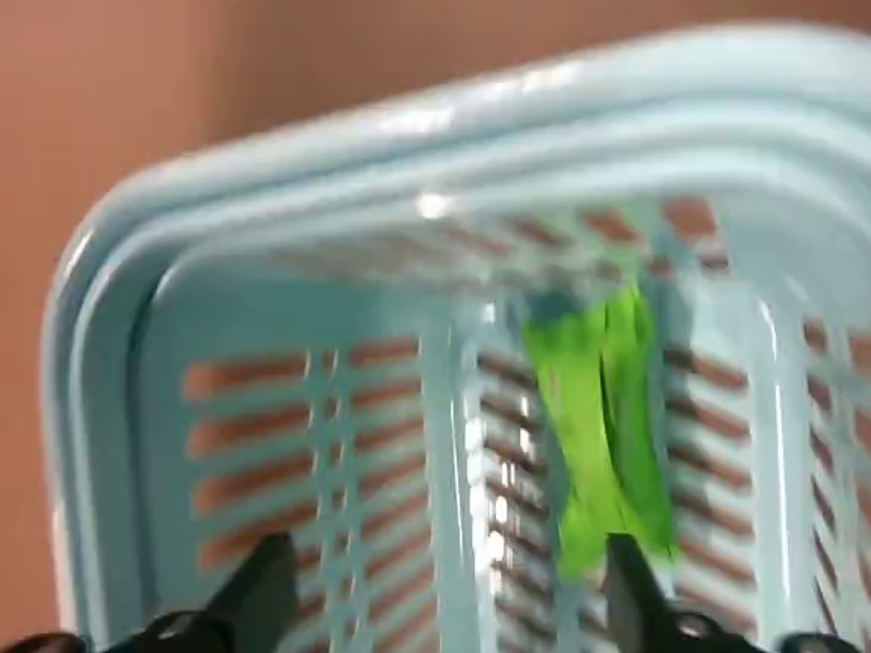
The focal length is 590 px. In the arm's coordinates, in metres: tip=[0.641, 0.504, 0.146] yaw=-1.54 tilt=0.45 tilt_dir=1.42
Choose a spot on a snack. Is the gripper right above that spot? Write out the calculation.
Snack: at (605, 428)
Going straight down, the gripper lands at: (569, 460)
Error right in the picture ≈ 0.016 m
Error up in the picture ≈ 0.015 m
Picture right, in the arm's axes = (cos(yaw), sin(yaw)) = (cos(-1.54), sin(-1.54)) = (0.031, -1.000)
Picture up, in the arm's axes = (-sin(yaw), cos(yaw)) = (1.000, 0.031)
Move = error right · picture right + error up · picture up = 0.016 · (0.031, -1.000) + 0.015 · (1.000, 0.031) = (0.015, -0.016) m
New position = tip + move = (0.641, 0.504) + (0.015, -0.016) = (0.656, 0.488) m
Distance to move = √(0.015² + (-0.016)²) = 0.022 m
Lined up (within 0.02 m)? 0.022 ≥ 0.02, so no
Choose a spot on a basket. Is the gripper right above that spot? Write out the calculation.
Basket: at (271, 216)
Going straight down, the gripper lands at: (569, 460)
Error right in the picture ≈ -0.030 m
Error up in the picture ≈ 0.085 m
Picture right, in the arm's axes = (cos(yaw), sin(yaw)) = (cos(-1.54), sin(-1.54)) = (0.031, -1.000)
Picture up, in the arm's axes = (-sin(yaw), cos(yaw)) = (1.000, 0.031)
Move = error right · picture right + error up · picture up = -0.030 · (0.031, -1.000) + 0.085 · (1.000, 0.031) = (0.084, 0.033) m
New position = tip + move = (0.641, 0.504) + (0.084, 0.033) = (0.725, 0.537) m
Distance to move = √(0.084² + 0.033²) = 0.090 m
Lined up (within 0.02 m)? 0.090 ≥ 0.02, so no
